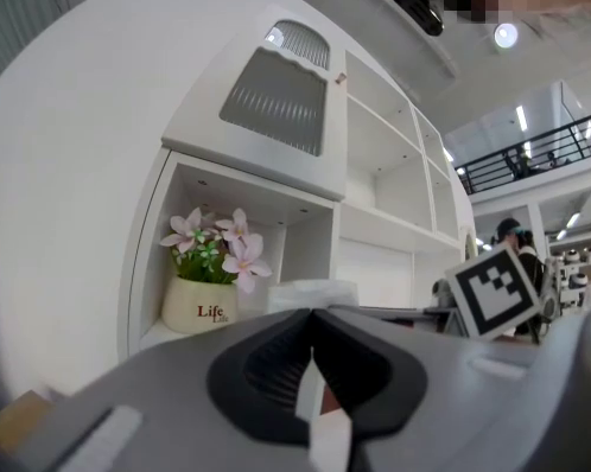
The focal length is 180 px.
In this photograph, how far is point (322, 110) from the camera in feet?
1.026

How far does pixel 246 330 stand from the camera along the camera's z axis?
0.266 feet

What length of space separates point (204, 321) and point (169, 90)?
2.141 ft

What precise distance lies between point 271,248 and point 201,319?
275 mm

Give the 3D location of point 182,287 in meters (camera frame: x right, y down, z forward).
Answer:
(-0.164, 0.077, 0.236)

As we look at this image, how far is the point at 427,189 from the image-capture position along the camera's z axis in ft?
1.663

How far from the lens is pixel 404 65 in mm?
3027

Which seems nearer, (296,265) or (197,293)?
(197,293)

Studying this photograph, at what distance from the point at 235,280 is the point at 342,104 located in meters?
0.435

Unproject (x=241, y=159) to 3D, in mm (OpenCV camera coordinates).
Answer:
(-76, -105, 229)

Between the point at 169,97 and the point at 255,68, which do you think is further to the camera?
the point at 169,97

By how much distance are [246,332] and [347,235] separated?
524 mm

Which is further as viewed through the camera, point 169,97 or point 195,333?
point 169,97

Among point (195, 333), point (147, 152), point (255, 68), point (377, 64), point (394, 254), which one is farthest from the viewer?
point (377, 64)

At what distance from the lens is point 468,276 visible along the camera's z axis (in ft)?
0.339

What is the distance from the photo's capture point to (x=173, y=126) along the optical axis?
19.1cm

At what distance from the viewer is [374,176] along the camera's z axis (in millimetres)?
725

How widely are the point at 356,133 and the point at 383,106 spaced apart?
36.3 cm

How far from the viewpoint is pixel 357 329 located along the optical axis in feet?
0.257

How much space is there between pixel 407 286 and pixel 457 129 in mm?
6516

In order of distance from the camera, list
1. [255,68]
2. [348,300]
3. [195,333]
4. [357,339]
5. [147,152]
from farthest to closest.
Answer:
[147,152], [255,68], [195,333], [348,300], [357,339]

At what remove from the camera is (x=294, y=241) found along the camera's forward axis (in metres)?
0.429

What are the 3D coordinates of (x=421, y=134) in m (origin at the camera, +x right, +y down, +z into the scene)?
(0.676, -0.536, 0.736)
